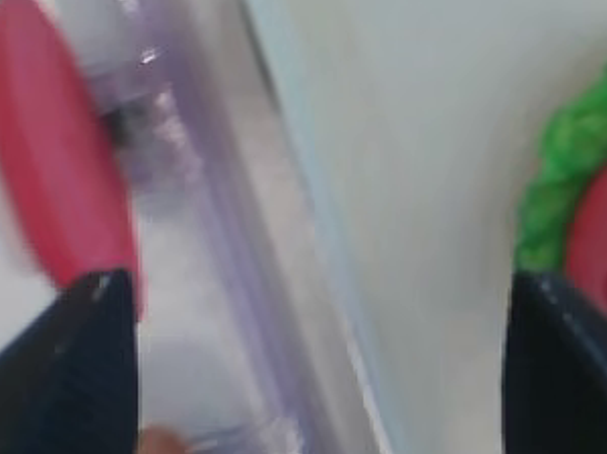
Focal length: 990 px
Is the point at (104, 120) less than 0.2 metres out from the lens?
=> No
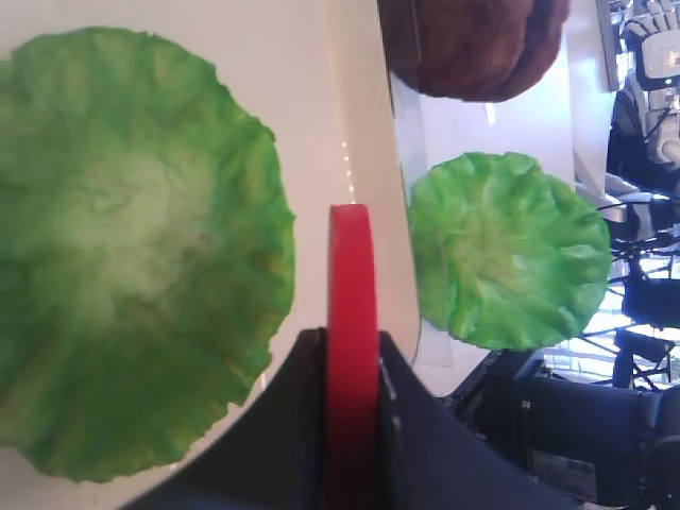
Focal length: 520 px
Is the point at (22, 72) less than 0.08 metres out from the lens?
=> No
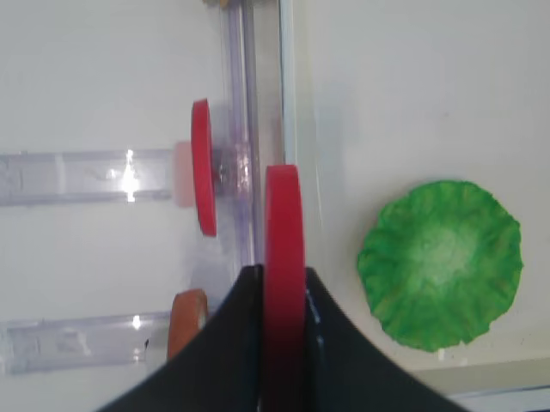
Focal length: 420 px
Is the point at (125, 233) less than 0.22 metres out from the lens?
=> No
